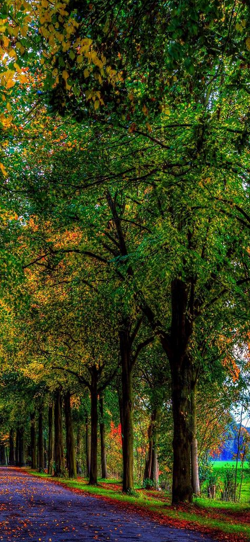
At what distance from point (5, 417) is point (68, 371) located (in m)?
31.5

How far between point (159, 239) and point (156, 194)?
4.10ft

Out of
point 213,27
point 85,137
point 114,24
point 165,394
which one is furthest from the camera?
point 165,394

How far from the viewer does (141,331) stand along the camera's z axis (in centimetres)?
2557

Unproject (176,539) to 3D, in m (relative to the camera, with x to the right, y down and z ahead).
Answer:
(1.09, 5.65, 10.94)

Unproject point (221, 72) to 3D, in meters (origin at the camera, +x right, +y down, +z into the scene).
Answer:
(1.48, -3.05, 8.03)

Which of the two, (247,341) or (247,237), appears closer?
(247,237)

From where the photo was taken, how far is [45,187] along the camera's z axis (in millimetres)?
14577

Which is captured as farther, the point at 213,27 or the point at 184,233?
the point at 184,233

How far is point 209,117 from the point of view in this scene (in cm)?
853

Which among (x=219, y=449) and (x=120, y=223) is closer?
(x=120, y=223)

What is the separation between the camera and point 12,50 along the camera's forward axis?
16.7ft

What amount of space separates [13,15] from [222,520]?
1413 cm

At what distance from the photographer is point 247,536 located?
11.9 meters

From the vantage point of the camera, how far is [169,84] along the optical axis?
7.48m

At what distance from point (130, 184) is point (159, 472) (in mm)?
46047

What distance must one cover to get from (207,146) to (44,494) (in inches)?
633

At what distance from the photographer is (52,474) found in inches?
1635

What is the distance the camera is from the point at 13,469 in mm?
54481

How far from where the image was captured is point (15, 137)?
15553 mm

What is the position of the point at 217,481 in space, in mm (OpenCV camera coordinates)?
(8333, 18886, 46667)

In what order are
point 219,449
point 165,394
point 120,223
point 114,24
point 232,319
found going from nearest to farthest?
point 114,24, point 232,319, point 120,223, point 165,394, point 219,449

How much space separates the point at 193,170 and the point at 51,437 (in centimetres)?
3812
